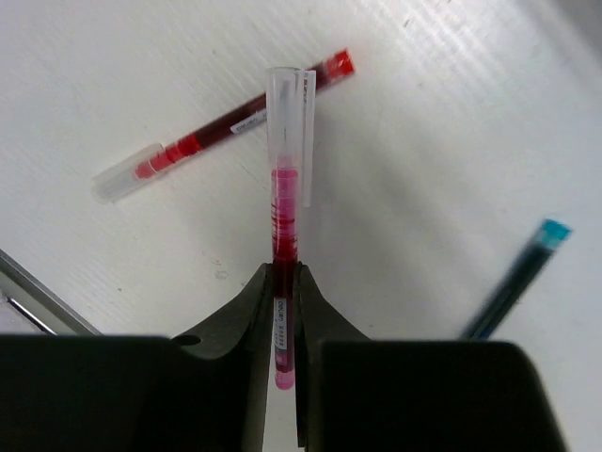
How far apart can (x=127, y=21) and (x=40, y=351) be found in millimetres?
170

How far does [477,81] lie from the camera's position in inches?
5.69

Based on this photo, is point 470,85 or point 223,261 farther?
point 223,261

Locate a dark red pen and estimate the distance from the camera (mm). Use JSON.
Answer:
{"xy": [227, 128], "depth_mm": 165}

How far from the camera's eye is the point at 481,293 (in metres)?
0.181

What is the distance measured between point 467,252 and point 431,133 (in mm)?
60

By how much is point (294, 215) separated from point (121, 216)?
12.1cm

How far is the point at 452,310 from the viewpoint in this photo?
18.7 cm

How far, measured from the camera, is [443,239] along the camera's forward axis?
0.173 metres

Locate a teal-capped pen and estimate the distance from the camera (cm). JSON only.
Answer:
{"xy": [515, 278], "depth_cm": 17.2}

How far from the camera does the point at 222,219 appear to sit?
191 millimetres

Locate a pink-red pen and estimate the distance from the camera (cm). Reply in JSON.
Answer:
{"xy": [285, 198], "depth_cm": 12.3}

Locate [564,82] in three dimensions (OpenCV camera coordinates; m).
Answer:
(0.101, -0.057, 0.139)

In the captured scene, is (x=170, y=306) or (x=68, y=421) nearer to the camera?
(x=68, y=421)

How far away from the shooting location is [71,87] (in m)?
0.176

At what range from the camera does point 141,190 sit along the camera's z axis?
192 millimetres

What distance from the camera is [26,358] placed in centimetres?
3.3

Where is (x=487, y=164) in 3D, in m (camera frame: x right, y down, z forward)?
(0.080, -0.029, 0.156)

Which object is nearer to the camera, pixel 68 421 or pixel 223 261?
pixel 68 421

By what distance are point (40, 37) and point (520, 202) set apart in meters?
0.230
